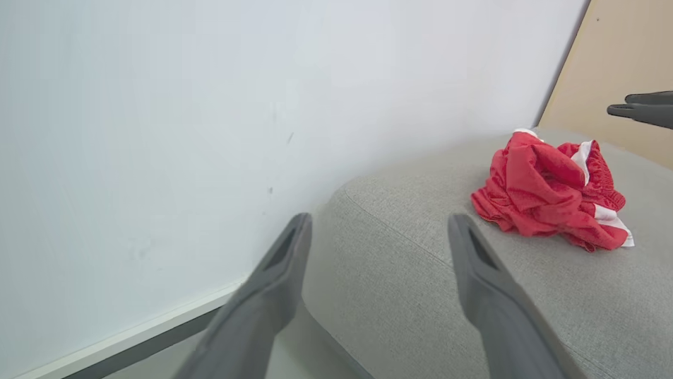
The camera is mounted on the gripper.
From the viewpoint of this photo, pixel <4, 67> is 13.0 inches away.
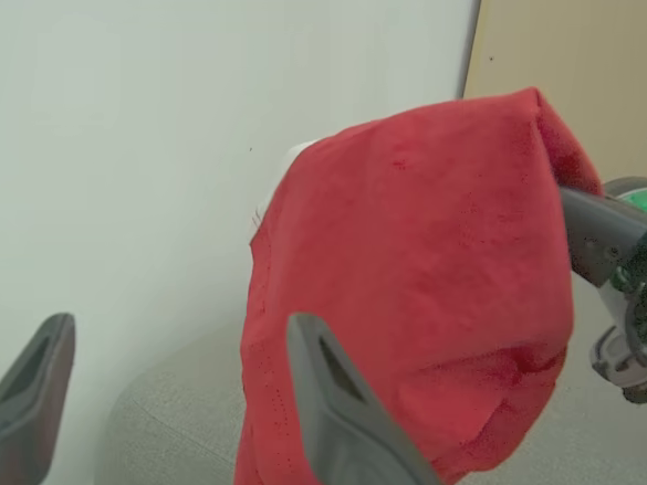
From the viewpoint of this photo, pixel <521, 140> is 8.2 inches away.
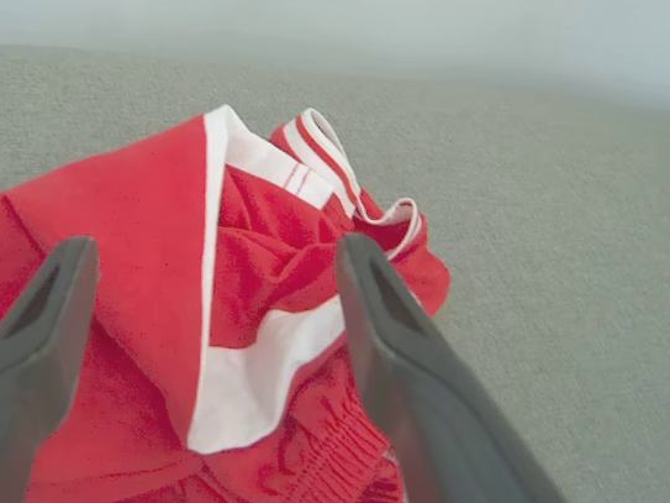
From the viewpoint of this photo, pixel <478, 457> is 2.9 inches away.
